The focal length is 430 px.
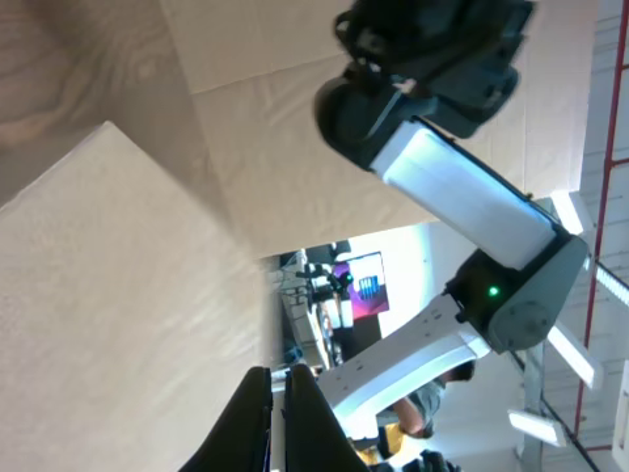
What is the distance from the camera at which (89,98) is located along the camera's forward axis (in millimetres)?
426

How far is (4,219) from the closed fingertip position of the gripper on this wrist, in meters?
0.113

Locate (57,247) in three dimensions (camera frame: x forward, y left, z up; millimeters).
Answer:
(160, 102, -4)

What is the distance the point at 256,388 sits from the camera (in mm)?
79

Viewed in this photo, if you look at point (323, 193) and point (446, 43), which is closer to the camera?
point (446, 43)

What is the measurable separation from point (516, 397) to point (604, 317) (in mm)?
1389

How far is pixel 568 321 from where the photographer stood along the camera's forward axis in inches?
148.37

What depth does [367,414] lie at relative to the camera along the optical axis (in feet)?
1.574

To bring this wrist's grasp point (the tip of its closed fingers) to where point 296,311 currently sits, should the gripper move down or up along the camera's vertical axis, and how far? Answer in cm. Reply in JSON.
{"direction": "down", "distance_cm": 47.8}

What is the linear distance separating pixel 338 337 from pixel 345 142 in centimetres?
254.7

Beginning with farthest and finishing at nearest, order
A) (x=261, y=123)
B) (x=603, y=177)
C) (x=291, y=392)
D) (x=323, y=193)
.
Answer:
(x=603, y=177) > (x=323, y=193) > (x=261, y=123) > (x=291, y=392)

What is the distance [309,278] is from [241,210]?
5.817 ft

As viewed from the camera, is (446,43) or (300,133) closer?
(446,43)

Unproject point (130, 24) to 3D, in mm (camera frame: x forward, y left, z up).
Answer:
(602, 272, 313)

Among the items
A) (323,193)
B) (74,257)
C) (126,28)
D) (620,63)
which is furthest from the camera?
(620,63)

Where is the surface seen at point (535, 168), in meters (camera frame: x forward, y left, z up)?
(0.970, -0.477, 0.147)

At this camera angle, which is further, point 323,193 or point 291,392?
point 323,193

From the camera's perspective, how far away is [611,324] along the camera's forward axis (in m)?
3.765

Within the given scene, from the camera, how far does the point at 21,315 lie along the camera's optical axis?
134 mm

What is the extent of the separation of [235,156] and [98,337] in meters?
0.778

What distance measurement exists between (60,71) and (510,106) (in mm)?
835

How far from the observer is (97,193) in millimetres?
198

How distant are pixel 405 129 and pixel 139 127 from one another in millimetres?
370

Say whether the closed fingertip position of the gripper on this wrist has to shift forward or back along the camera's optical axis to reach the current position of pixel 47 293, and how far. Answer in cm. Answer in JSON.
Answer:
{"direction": "forward", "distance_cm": 5.4}

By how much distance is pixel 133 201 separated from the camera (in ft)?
0.744

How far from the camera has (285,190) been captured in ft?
3.149

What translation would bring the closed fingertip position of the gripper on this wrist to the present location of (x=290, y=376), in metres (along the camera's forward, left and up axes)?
(-0.009, -0.005, 0.005)
